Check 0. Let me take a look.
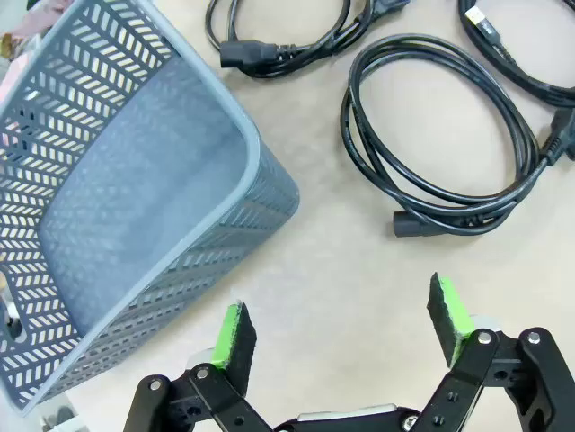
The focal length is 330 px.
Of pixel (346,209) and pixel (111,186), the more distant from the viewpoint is pixel (111,186).
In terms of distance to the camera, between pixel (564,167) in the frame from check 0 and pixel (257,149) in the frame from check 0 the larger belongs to pixel (564,167) in the frame from check 0.
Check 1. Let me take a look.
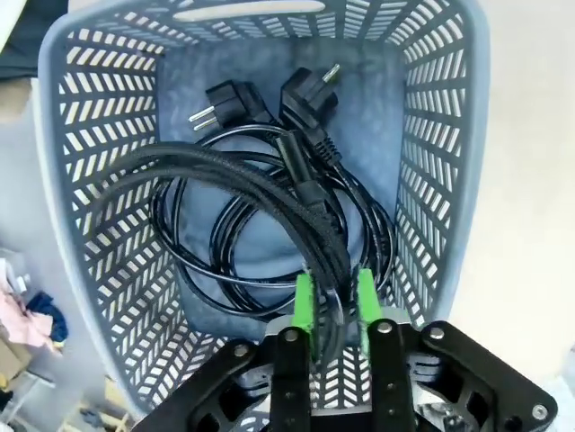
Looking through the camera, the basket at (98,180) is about 193 mm away.
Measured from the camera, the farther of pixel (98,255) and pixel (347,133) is pixel (347,133).
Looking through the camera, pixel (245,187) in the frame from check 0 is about 121 mm away.
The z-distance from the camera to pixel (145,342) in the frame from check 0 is 269 mm.
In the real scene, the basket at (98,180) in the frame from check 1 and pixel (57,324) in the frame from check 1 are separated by 2237 mm, point to point.
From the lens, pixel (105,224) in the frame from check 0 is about 290 mm away.
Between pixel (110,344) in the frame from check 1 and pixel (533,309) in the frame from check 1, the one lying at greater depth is pixel (533,309) in the frame from check 1.
